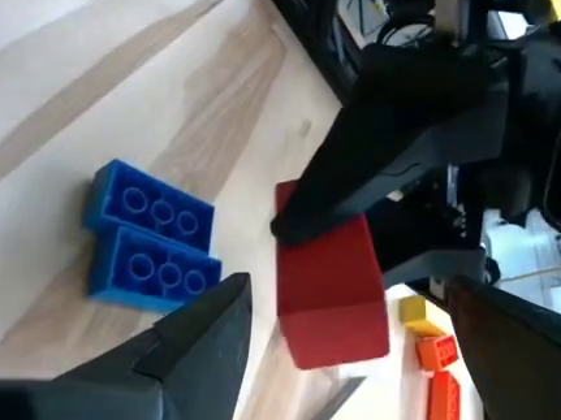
- In 3D, how far are the fingertips from the orange block located at [436, 347], in inches? Answer in JSON.
- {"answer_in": 15.4}
- Tell me how far the end effector's fingertips are from the blue block located at [133, 202]. Measure in inches. Answer in JSON.
- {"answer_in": 6.0}
- I'd like the distance from the camera to the red block located at [329, 281]. Measure in inches. Answer in JSON.
- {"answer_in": 4.8}
